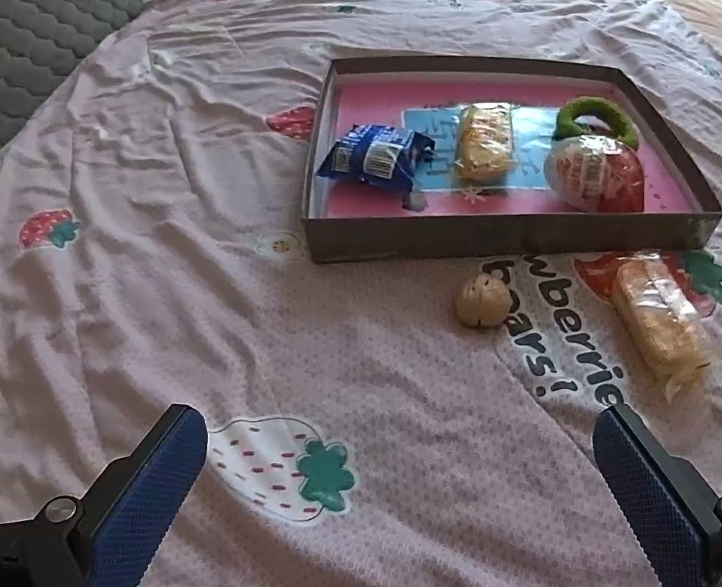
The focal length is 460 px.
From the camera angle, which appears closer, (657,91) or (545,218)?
(545,218)

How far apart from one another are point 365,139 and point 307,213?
0.082m

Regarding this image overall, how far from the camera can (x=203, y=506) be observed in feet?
0.646

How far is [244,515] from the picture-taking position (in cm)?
19.2

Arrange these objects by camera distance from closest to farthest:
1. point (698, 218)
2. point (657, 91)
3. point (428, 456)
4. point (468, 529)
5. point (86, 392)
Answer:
point (468, 529)
point (428, 456)
point (86, 392)
point (698, 218)
point (657, 91)

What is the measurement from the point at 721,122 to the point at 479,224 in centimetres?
36.5

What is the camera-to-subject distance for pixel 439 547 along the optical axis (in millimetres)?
183

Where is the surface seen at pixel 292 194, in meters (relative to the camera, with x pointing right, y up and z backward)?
(-0.053, 0.074, -0.345)

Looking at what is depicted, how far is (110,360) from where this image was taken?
248mm

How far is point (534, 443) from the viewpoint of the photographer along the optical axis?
0.208m

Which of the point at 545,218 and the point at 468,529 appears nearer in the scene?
the point at 468,529

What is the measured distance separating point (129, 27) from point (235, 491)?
0.731 meters

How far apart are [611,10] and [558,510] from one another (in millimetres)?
751

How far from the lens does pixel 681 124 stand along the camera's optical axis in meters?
0.376

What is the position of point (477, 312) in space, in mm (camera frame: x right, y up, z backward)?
(66, -11, -256)

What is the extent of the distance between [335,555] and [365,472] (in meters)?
0.046

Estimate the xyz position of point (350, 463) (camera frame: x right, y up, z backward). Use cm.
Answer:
(-0.6, -8.3, -21.5)

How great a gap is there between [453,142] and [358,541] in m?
0.304

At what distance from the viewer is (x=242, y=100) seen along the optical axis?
0.428m

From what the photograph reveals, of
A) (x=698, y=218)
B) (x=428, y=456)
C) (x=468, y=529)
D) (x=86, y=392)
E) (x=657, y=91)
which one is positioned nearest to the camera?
(x=468, y=529)

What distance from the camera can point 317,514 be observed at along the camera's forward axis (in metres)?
0.197

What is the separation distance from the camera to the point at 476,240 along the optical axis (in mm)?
286

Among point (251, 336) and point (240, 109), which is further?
point (240, 109)
